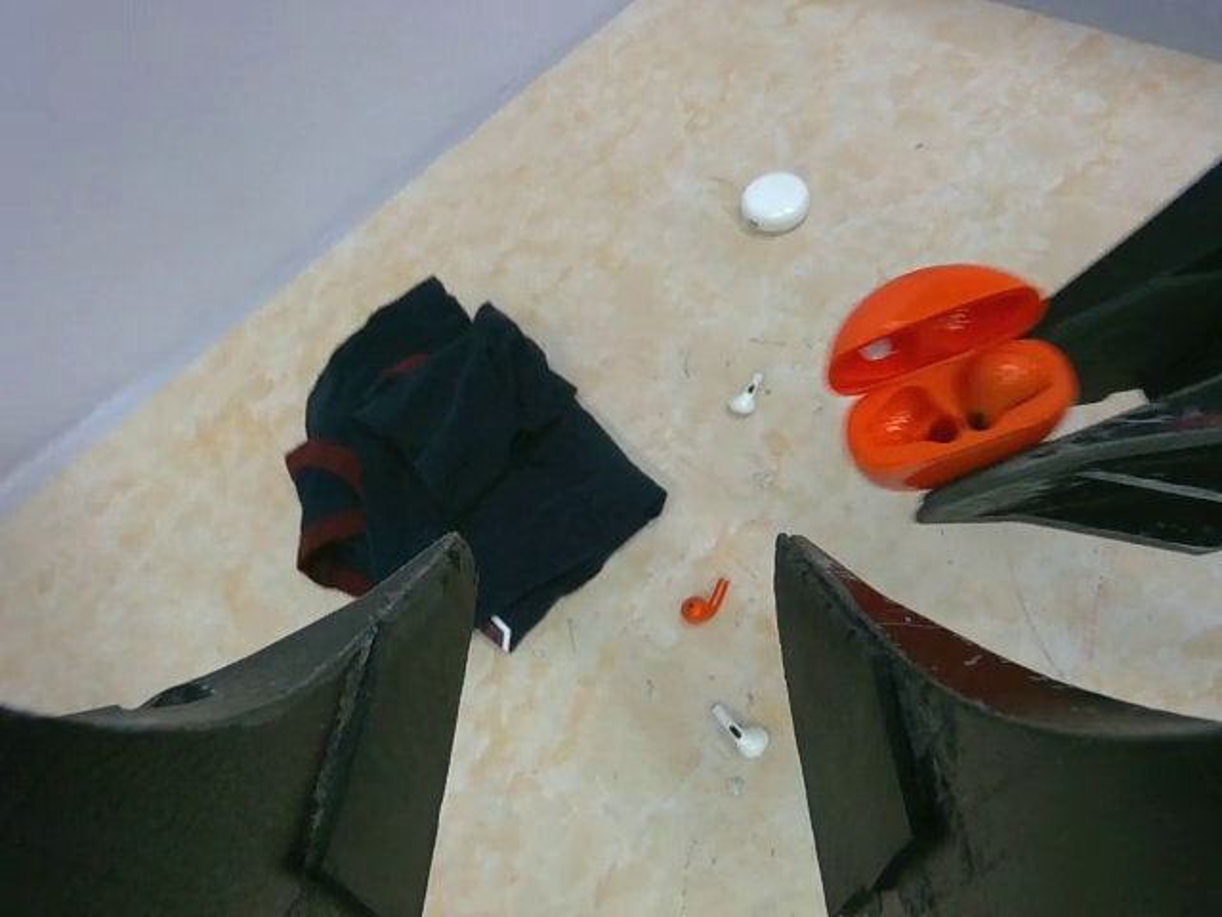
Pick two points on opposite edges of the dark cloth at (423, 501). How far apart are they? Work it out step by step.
Real span ≈ 19.9 cm
Opposite edges: (333, 587), (558, 375)
Span in the image = √((558 - 333)² + (587 - 375)²) = 309 px
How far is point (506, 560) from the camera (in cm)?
41.6
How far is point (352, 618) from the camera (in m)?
0.102
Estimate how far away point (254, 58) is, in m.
0.538
